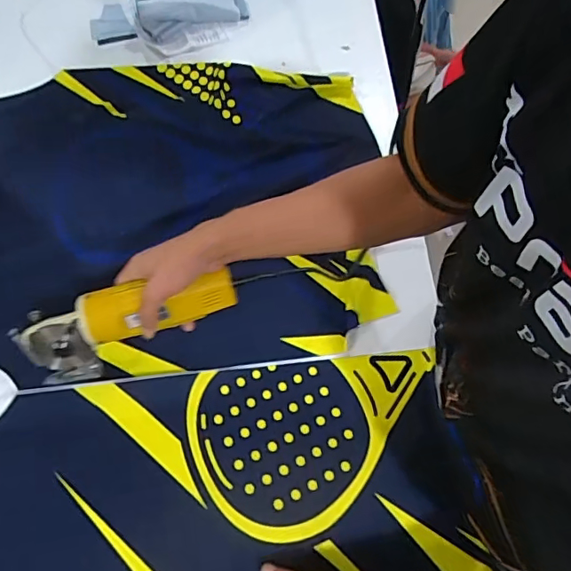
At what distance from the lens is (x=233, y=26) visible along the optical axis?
94.5cm

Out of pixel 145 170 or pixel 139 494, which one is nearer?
pixel 139 494

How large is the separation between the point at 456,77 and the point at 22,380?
56.1 cm

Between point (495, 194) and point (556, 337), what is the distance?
0.10m

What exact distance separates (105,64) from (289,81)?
34.1 cm

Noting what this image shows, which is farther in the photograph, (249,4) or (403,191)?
(249,4)

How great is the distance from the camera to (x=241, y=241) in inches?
20.53

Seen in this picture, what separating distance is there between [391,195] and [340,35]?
0.65 metres

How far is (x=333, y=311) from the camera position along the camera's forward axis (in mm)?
664

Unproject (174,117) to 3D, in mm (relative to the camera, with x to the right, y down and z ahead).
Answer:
(-190, -287, 843)

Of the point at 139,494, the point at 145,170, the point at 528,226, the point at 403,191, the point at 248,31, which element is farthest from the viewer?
the point at 248,31

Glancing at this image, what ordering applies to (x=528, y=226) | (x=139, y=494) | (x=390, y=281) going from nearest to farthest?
(x=528, y=226) < (x=139, y=494) < (x=390, y=281)

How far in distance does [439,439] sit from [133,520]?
14.02 inches

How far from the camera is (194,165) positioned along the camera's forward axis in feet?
2.67

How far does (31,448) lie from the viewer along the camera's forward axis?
22.34 inches

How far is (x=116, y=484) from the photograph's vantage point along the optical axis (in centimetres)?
55.3

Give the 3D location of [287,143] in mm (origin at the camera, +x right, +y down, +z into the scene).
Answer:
(3, -240, 838)

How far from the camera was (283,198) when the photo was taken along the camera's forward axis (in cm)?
52.1

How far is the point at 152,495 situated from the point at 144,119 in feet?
1.97

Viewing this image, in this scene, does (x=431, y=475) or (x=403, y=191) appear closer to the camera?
(x=403, y=191)

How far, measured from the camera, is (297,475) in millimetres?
568

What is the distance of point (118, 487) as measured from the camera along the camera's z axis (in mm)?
551

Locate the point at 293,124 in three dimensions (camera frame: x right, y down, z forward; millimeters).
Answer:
(13, -274, 849)
